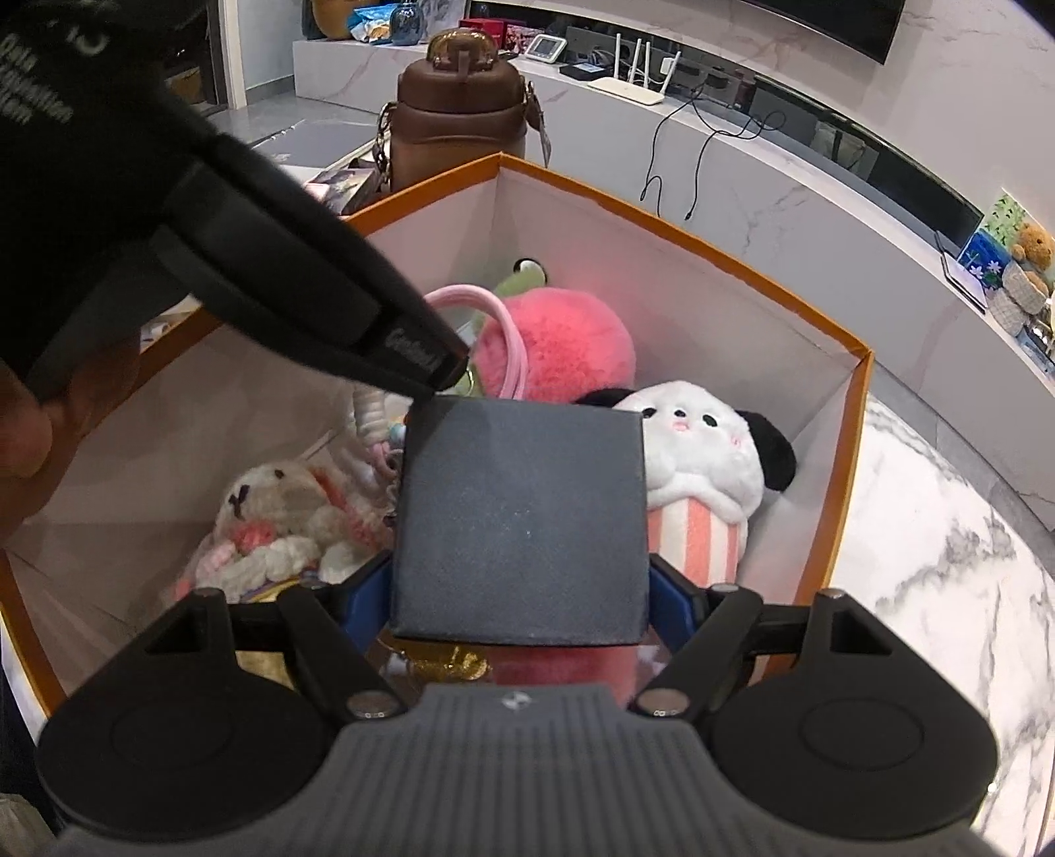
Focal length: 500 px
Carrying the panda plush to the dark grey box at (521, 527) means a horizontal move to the left in the frame.
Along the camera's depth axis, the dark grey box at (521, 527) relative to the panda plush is closer.
